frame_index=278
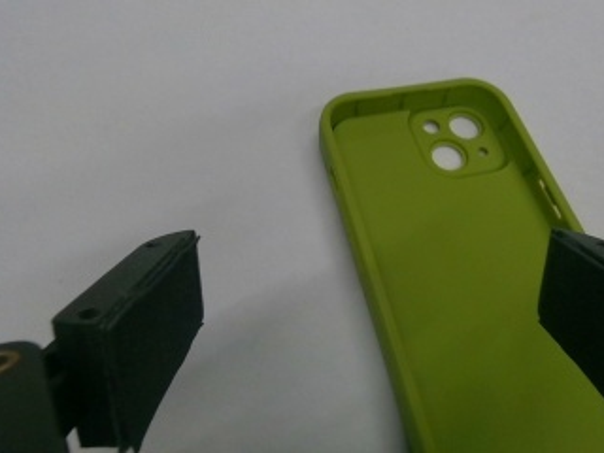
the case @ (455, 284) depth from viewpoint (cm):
13.8
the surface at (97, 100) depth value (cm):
17.3
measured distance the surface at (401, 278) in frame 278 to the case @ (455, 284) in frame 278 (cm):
1.9
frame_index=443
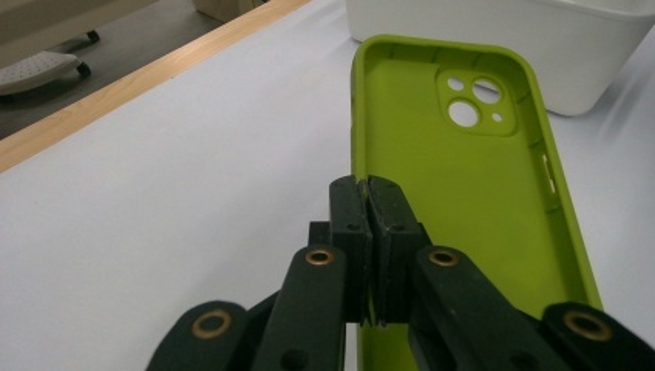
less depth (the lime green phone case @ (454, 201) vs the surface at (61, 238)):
lime green phone case @ (454, 201)
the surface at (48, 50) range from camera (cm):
168.6
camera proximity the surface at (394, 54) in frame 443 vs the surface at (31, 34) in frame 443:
surface at (394, 54) in frame 443
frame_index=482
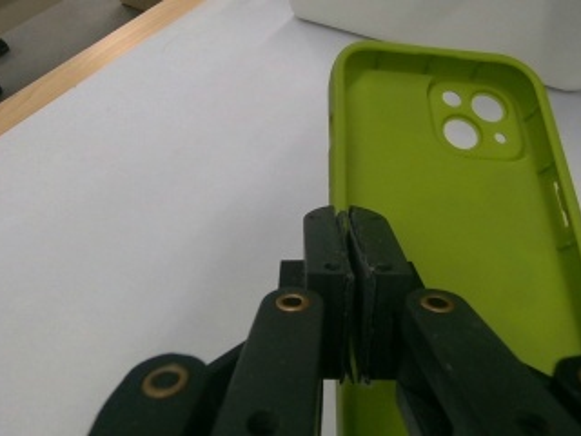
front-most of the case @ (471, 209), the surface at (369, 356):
surface at (369, 356)
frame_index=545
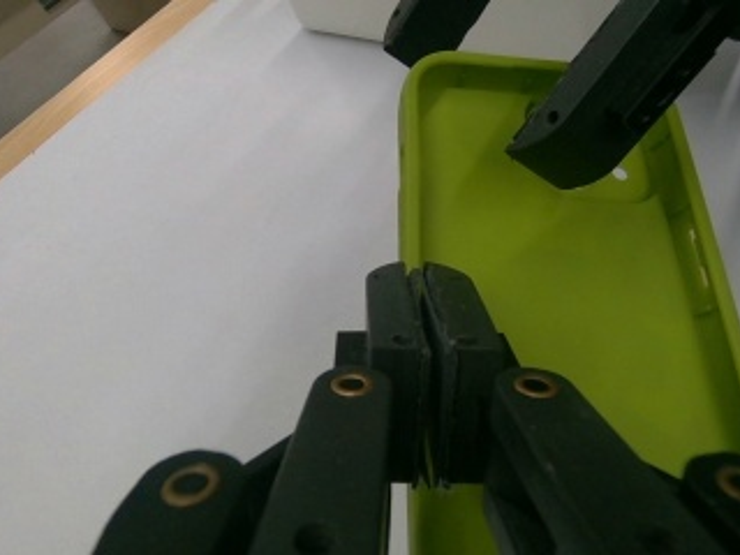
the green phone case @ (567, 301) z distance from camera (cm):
10.8
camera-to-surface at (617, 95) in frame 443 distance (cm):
30.6
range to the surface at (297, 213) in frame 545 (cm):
27.1
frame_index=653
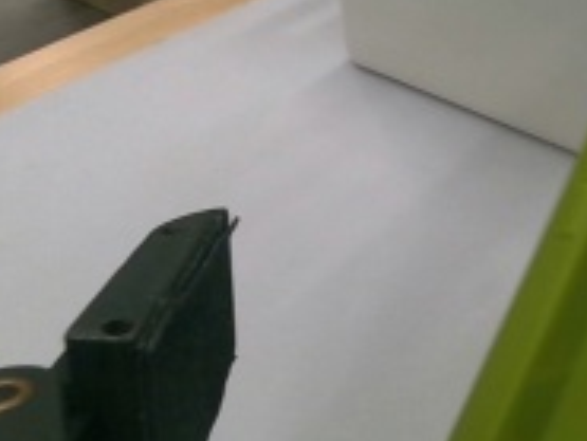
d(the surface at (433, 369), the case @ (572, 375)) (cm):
10.5
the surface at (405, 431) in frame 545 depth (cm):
7.8
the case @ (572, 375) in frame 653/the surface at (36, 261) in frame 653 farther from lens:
surface at (36, 261) in frame 653
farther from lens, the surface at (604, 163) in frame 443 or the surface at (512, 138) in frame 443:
surface at (604, 163) in frame 443
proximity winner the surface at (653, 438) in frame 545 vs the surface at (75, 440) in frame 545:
surface at (653, 438) in frame 545
